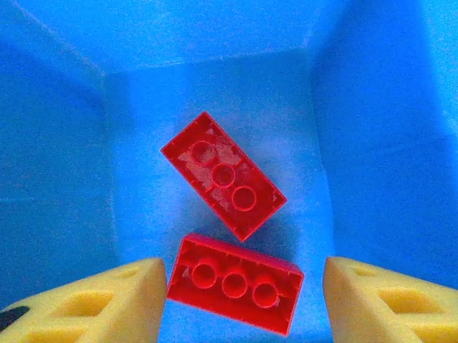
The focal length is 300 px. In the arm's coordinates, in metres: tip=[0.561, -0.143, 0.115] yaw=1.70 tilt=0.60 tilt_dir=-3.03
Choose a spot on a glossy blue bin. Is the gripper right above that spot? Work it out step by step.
Glossy blue bin: pixel (384, 128)
Where the gripper would land: (242, 247)
Offset right in the picture ~ 0.047 m
Offset up in the picture ~ 0.046 m
Picture right, in the arm's axes = (cos(yaw), sin(yaw)) = (cos(1.70), sin(1.70)) = (-0.129, 0.992)
Picture up, in the arm's axes = (-sin(yaw), cos(yaw)) = (-0.992, -0.129)
Move = offset right * picture right + offset up * picture up = 0.047 * (-0.129, 0.992) + 0.046 * (-0.992, -0.129) = (-0.052, 0.041) m
Goal = tip + move = (0.561, -0.143) + (-0.052, 0.041) = (0.509, -0.102) m
Length of the move = sqrt((-0.052)**2 + 0.041**2) = 0.066 m
Lined up (within 0.02 m)? 0.066 >= 0.02, so no
